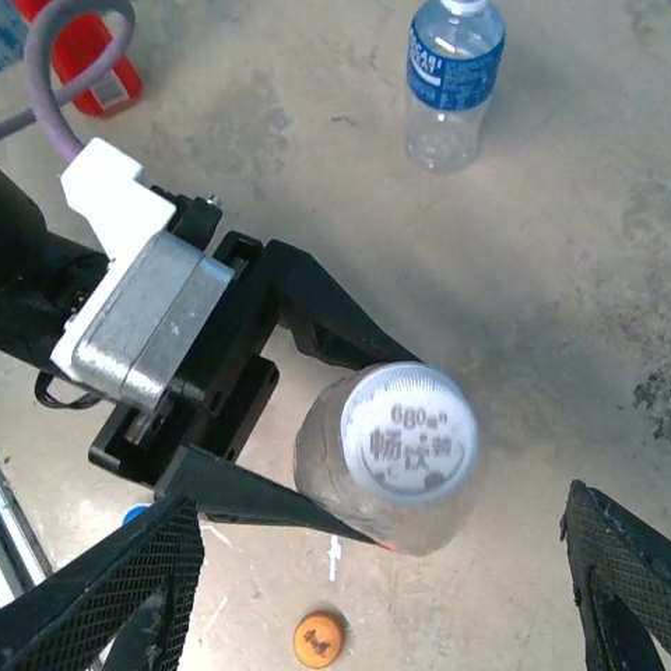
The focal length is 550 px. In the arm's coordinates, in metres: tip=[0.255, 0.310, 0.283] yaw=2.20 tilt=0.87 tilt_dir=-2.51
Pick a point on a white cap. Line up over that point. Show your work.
White cap: pixel (411, 435)
Going straight down, the gripper lands at: (383, 525)
Gap right in the image ≈ 0.006 m
Gap up in the image ≈ 0.018 m
Image right, in the arm's axes = (cos(yaw), sin(yaw)) = (cos(2.20), sin(2.20)) = (-0.589, 0.808)
Image up, in the arm's axes = (-sin(yaw), cos(yaw)) = (-0.808, -0.589)
Move = gap right × image right + gap up × image up = 0.006 × (-0.589, 0.808) + 0.018 × (-0.808, -0.589) = (-0.018, -0.006) m
New position = tip + move = (0.255, 0.310) + (-0.018, -0.006) = (0.237, 0.304) m
Length of the move = √((-0.018)² + (-0.006)²) = 0.019 m
Lined up to begin with (within 0.02 m)? 0.019 < 0.02, so yes
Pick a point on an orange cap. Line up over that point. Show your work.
Orange cap: pixel (319, 639)
Going straight down, the gripper lands at: (383, 525)
Gap right in the image ≈ -0.041 m
Gap up in the image ≈ -0.054 m
Image right, in the arm's axes = (cos(yaw), sin(yaw)) = (cos(2.20), sin(2.20)) = (-0.589, 0.808)
Image up, in the arm's axes = (-sin(yaw), cos(yaw)) = (-0.808, -0.589)
Move = gap right × image right + gap up × image up = -0.041 × (-0.589, 0.808) + (-0.054) × (-0.808, -0.589) = (0.068, -0.001) m
New position = tip + move = (0.255, 0.310) + (0.068, -0.001) = (0.323, 0.309) m
Length of the move = √(0.068² + (-0.001)²) = 0.068 m
Lined up to begin with (within 0.02 m)? 0.068 ≥ 0.02, so no
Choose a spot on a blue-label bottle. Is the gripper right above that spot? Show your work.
Blue-label bottle: pixel (453, 77)
Going straight down, the gripper lands at: (383, 525)
Gap right in the image ≈ 0.047 m
Gap up in the image ≈ 0.285 m
Image right, in the arm's axes = (cos(yaw), sin(yaw)) = (cos(2.20), sin(2.20)) = (-0.589, 0.808)
Image up, in the arm's axes = (-sin(yaw), cos(yaw)) = (-0.808, -0.589)
Move = gap right × image right + gap up × image up = 0.047 × (-0.589, 0.808) + 0.285 × (-0.808, -0.589) = (-0.258, -0.130) m
New position = tip + move = (0.255, 0.310) + (-0.258, -0.130) = (-0.003, 0.180) m
Length of the move = √((-0.258)² + (-0.130)²) = 0.289 m
Lined up (within 0.02 m)? 0.289 ≥ 0.02, so no
